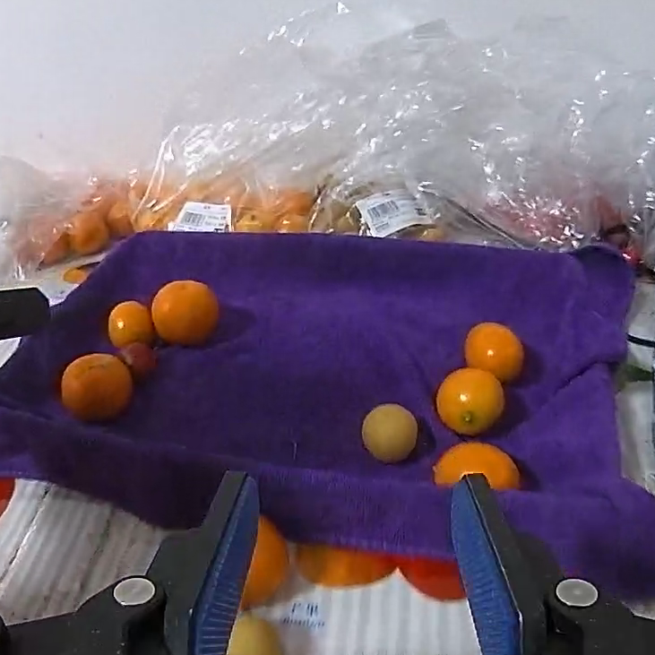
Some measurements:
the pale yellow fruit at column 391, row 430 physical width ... 1 inch
